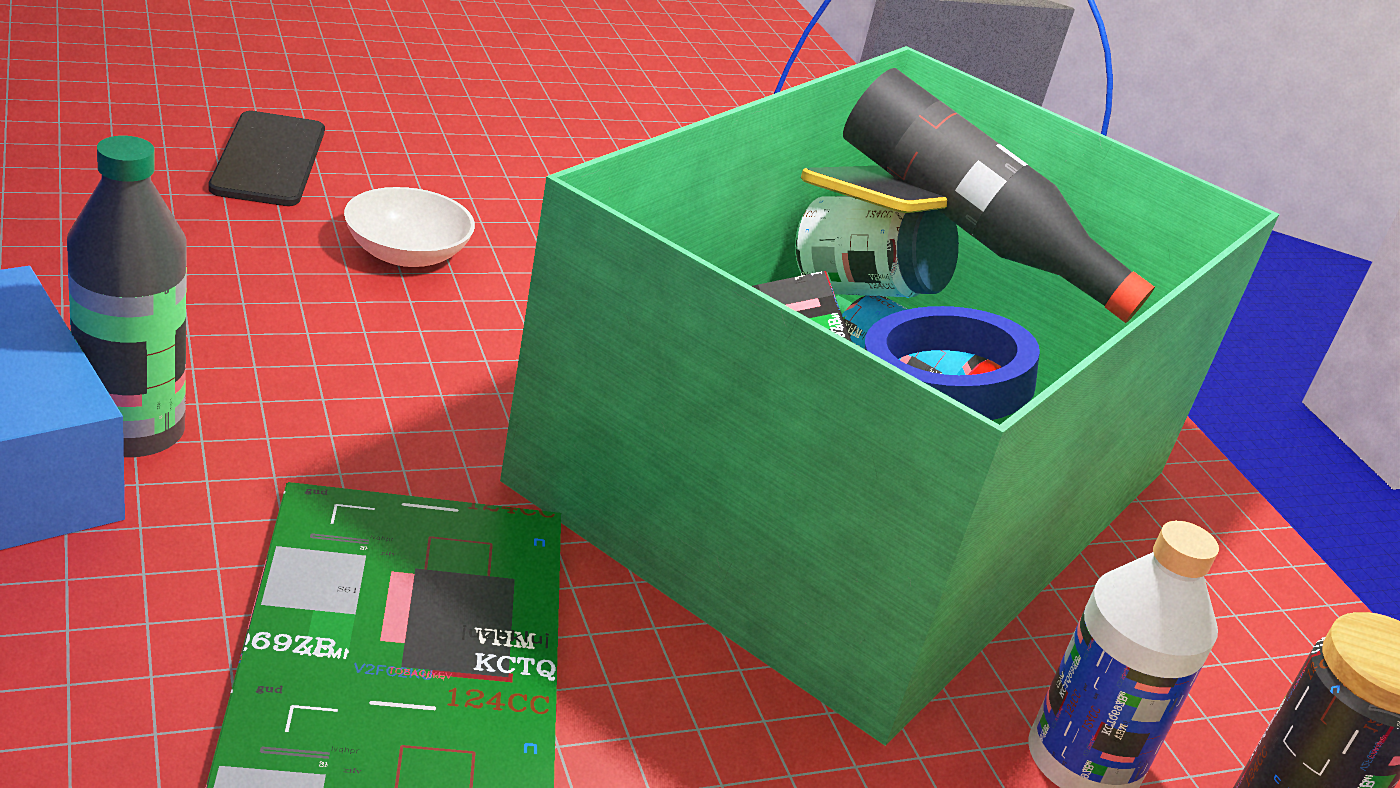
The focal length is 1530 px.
depth reading for the phone at (x=267, y=159) - 125.6 cm
the jar at (x=876, y=248) vs the bottle at (x=1129, y=665) farther - the jar
range the jar at (x=876, y=248) to the bottle at (x=1129, y=665) - 37.2 cm
the bowl at (x=408, y=225) camera range - 121.6 cm
